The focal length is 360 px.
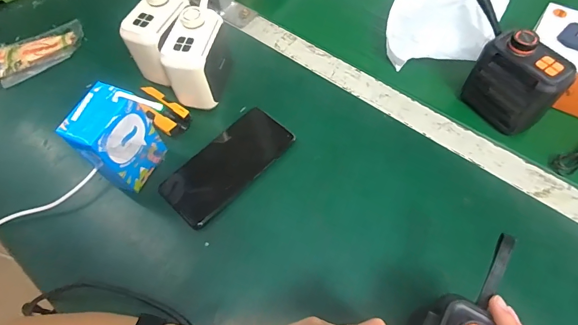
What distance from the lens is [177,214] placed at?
39.7 centimetres

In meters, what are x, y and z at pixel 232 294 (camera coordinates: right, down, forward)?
(-0.056, 0.131, 0.361)

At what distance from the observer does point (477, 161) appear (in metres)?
0.42

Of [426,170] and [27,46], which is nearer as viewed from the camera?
[426,170]

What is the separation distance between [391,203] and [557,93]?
0.662 feet

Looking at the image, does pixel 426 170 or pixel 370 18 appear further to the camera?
pixel 370 18

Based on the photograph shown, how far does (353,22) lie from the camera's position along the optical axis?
2.005ft

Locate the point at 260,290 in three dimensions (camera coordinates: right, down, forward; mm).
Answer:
(-28, 127, 362)

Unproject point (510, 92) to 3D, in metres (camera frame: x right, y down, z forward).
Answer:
(0.242, -0.076, 0.398)

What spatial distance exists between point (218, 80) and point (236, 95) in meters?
0.03

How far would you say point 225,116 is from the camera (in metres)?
0.46

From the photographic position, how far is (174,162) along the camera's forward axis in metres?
0.43

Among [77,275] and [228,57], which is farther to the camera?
[228,57]

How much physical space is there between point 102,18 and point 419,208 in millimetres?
528

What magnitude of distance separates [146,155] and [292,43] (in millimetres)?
259

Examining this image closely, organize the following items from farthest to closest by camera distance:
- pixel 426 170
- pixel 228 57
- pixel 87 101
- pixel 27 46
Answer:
pixel 27 46 > pixel 228 57 > pixel 426 170 > pixel 87 101

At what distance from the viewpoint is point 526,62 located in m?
0.38

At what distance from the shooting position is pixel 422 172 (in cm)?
40.7

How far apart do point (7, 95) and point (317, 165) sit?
0.45m

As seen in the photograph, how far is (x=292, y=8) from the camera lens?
612 mm

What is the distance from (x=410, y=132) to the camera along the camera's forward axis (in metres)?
0.44

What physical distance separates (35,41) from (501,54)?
0.63 metres

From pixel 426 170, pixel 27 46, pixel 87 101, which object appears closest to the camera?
pixel 87 101
